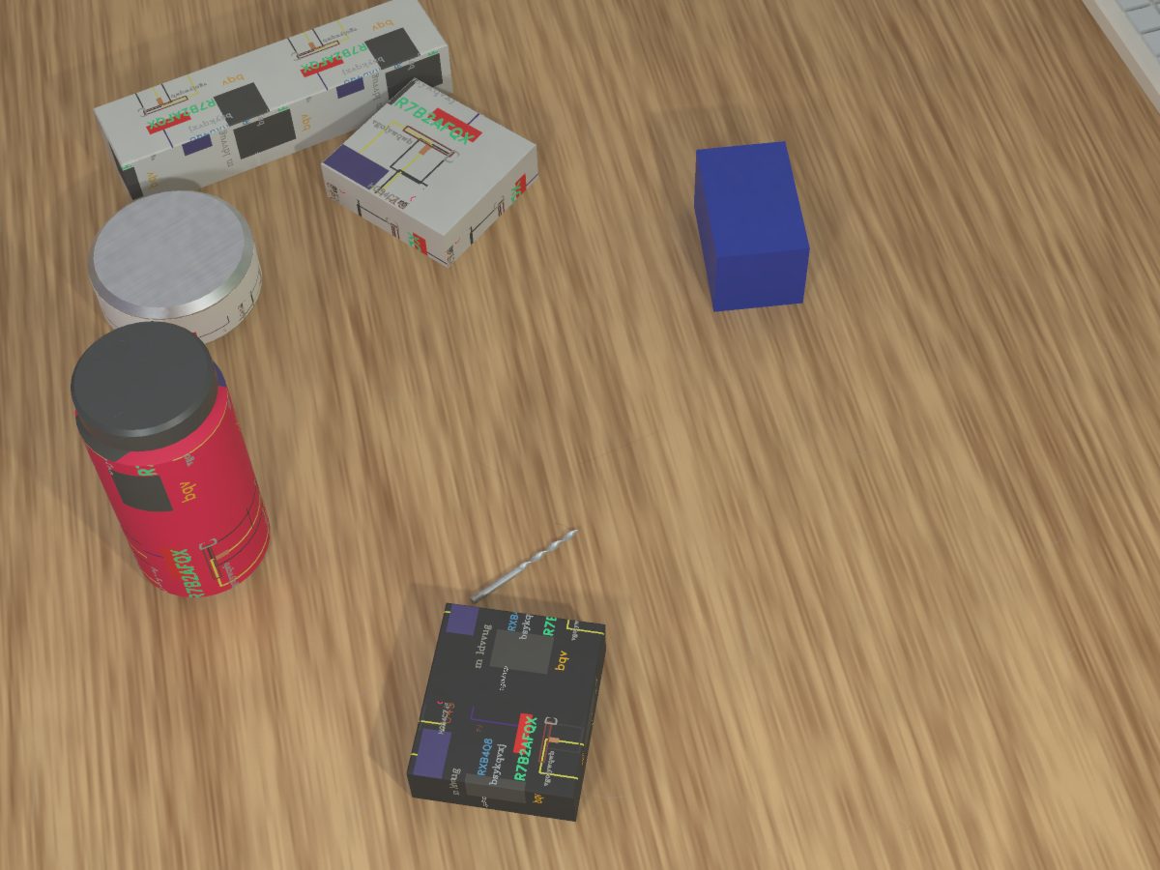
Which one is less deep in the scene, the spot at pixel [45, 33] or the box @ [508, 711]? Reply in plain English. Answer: The box @ [508, 711] is closer to the camera.
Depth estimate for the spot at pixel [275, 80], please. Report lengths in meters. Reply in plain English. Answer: Depth: 1.004 metres.
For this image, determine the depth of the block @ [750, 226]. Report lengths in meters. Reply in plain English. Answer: About 0.931 metres from the camera.
